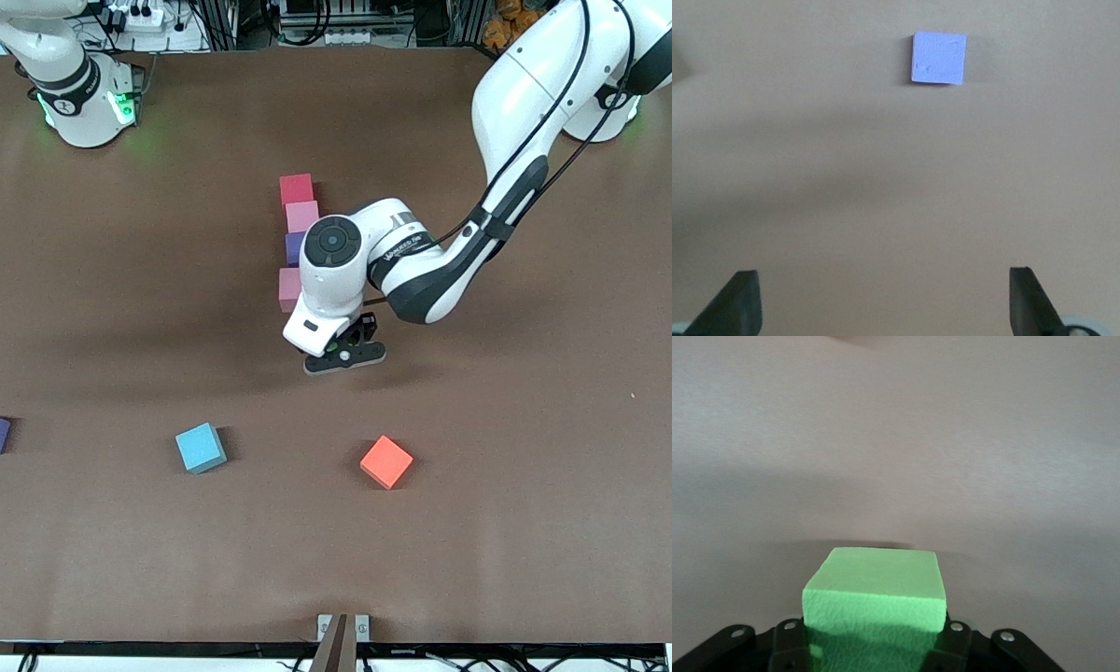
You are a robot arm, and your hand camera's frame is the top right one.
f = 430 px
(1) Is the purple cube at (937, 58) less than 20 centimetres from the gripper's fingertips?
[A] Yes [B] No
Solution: B
